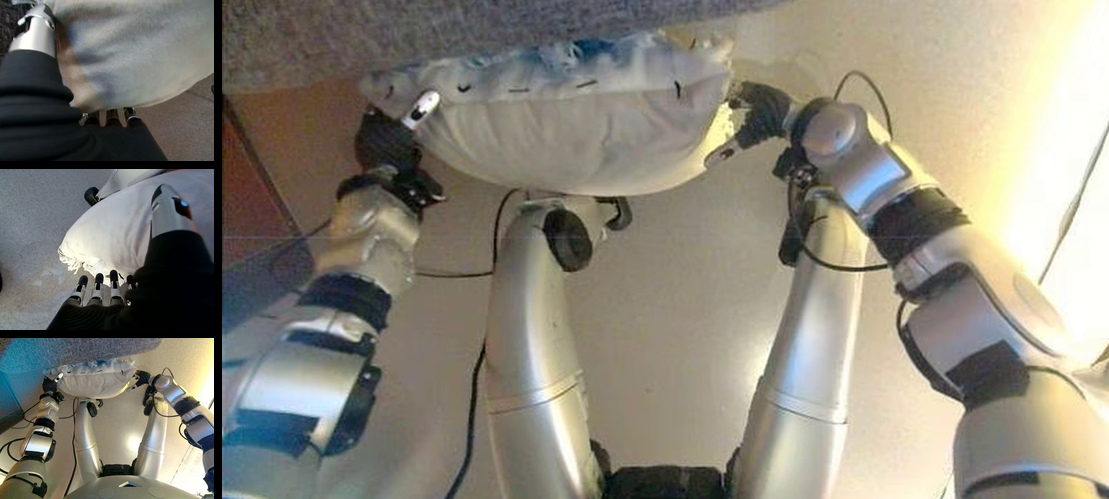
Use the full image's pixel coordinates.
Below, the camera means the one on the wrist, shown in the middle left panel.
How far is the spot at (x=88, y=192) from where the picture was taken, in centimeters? around 38.4cm
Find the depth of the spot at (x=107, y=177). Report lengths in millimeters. around 474mm
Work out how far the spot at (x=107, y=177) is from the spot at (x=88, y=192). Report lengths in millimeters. around 165mm
